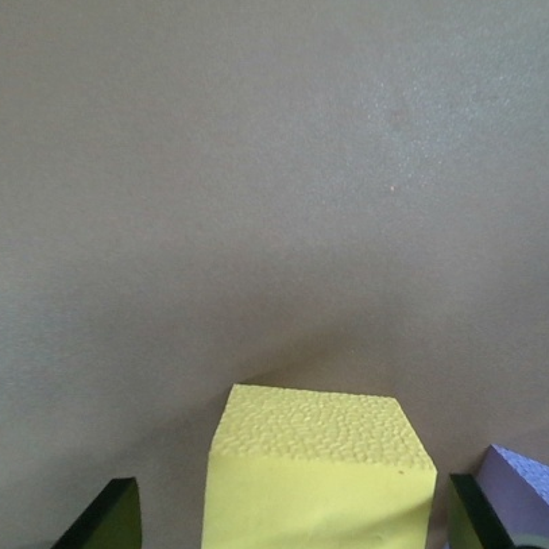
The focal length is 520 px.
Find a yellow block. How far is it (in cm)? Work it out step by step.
Position in the image: (320, 484)
Edge pixels: (205, 499), (428, 518)
Span in the image = √((428 - 205)² + (518 - 499)²) = 224 px
True span ≈ 6.0 cm
Depth = focal length · true span / span in the image = 520 · 6.0 / 224 = 13.9 cm
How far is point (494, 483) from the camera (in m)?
0.188
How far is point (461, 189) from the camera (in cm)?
18.8
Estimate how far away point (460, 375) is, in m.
0.196
